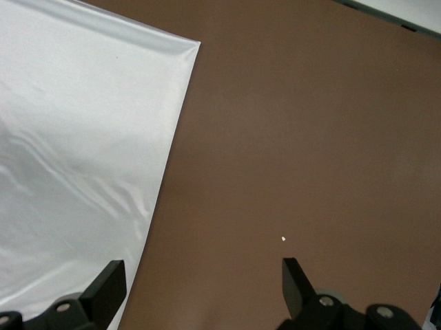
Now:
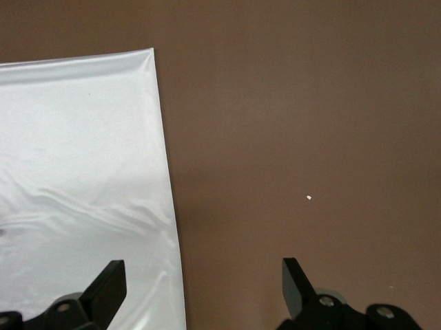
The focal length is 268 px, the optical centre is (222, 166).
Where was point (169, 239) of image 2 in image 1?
[139, 231]
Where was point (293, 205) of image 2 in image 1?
[267, 241]
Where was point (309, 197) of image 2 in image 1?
[283, 238]
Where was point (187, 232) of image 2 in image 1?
[159, 230]
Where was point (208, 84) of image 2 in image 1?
[237, 100]
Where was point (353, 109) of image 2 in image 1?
[352, 176]
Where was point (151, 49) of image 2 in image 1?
[199, 42]
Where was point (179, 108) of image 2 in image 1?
[201, 110]
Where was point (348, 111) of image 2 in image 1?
[347, 176]
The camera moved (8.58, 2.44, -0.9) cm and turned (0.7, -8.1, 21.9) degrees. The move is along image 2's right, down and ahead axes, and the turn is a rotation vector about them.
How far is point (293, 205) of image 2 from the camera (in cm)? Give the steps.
Same point in image 1: (267, 241)
Lens distortion: small
Corrected for the turn = (267, 241) rotated by (-0.7, 8.1, -21.9) degrees = (333, 217)
Shift in x = 333 − 293 = 40 px
Pixels from centre = 333 − 222 = 111 px
Depth = (focal length × move right − pixels from centre × move ahead) / shift = (268 × 8.58 − 111 × (-0.9)) / 40 = (2299.44 − (-99.9)) / 40 = 2399.34 / 40 = 60.0 cm
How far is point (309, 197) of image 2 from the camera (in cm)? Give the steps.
Same point in image 1: (283, 238)
Lens distortion: small
Corrected for the turn = (283, 238) rotated by (-0.7, 8.1, -21.9) degrees = (349, 208)
Shift in x = 349 − 309 = 40 px
Pixels from centre = 349 − 222 = 127 px
Depth = (focal length × move right − pixels from centre × move ahead) / shift = (268 × 8.58 − 127 × (-0.9)) / 40 = (2299.44 − (-114.3)) / 40 = 2413.74 / 40 = 60.3 cm
